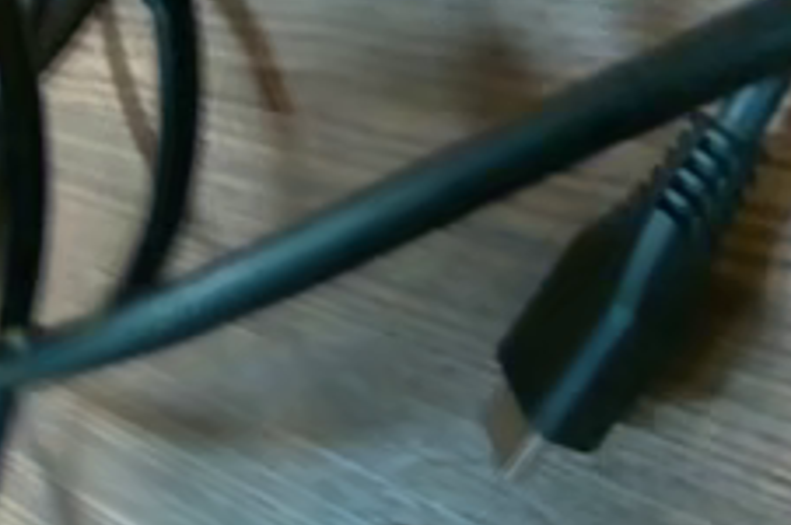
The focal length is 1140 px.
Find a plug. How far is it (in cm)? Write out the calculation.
Position in the image: (600, 334)
Edge pixels: (563, 251), (680, 351)
Span in the image = sqrt((680 - 563)**2 + (351 - 251)**2) = 154 px
Real span ~ 1.9 cm
Distance from the camera = focal length * real span / span in the image = 1140 * 1.9 / 154 = 14.1 cm
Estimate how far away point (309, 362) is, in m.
0.20
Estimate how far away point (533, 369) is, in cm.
14.7
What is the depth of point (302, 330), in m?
0.20
